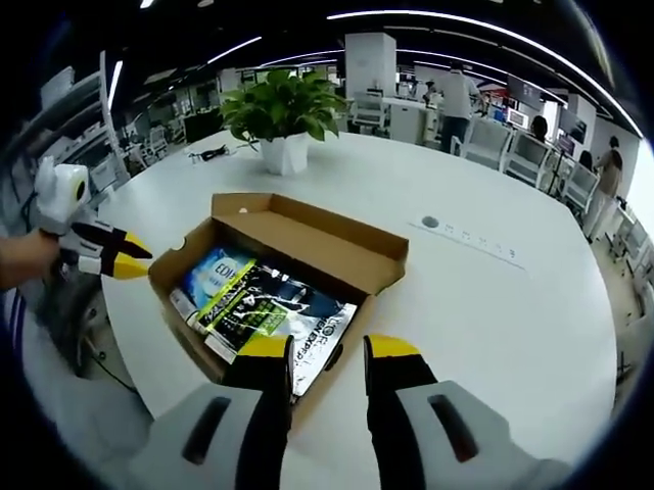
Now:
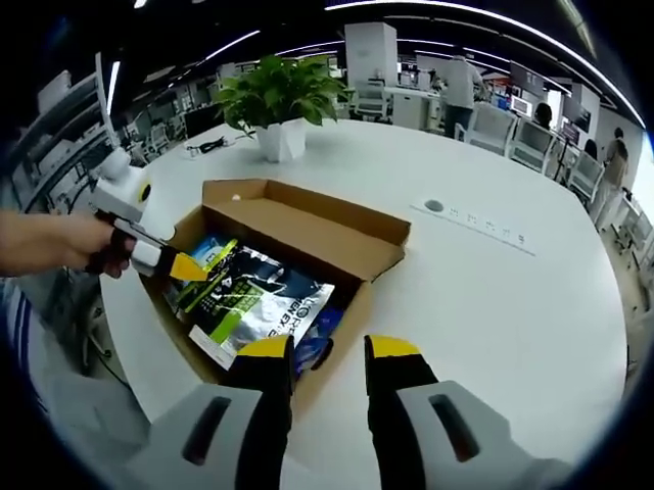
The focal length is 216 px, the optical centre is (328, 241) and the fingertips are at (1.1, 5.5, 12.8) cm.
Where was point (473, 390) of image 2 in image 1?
[471, 390]
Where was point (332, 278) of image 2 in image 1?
[339, 291]
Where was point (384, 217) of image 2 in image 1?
[384, 234]
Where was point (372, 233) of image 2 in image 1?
[373, 248]
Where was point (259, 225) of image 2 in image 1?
[266, 238]
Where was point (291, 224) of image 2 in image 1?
[298, 239]
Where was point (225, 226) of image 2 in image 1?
[234, 238]
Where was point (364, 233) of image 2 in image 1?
[365, 248]
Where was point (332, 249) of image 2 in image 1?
[336, 263]
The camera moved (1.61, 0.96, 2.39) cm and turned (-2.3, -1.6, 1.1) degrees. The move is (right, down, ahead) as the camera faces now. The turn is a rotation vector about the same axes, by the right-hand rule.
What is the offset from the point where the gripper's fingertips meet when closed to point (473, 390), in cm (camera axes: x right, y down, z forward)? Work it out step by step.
In image 1: (471, 390)
Lens distortion: too large to triangulate
Depth: about 15.9 cm
Right of the camera: about 16.7 cm
Down from the camera: about 17.1 cm
Offset = (right, down, depth) - fingertips = (16.7, 17.1, 15.9) - (1.1, 5.5, 12.8) = (15.6, 11.6, 3.1) cm
Between the fingers? no
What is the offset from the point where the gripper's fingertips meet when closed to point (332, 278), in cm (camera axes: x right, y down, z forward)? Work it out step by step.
In image 1: (339, 291)
Lens distortion: small
With the camera's turn undone = (339, 291) rotated by (2.3, 1.6, -1.1) degrees = (346, 282)
Shift in x = 346 - 332 = 14 px
Pixels from centre = 346 - 328 = 18 px
Depth = (focal length * move right - pixels from centre * move ahead) / shift = (216 * 1.61 - 18 * 2.39) / 14 = (347.76 - 43.02) / 14 = 304.74 / 14 = 21.8 cm
Right of the camera = (x - centre x) * depth / focal length = (332 - 328) * 21.8 / 216 = 0.4 cm
Down from the camera = (y - centre y) * depth / focal length = (278 - 241) * 21.8 / 216 = 3.7 cm
Offset = (right, down, depth) - fingertips = (0.4, 3.7, 21.8) - (1.1, 5.5, 12.8) = (-0.7, -1.8, 9.0) cm
Between the fingers? no
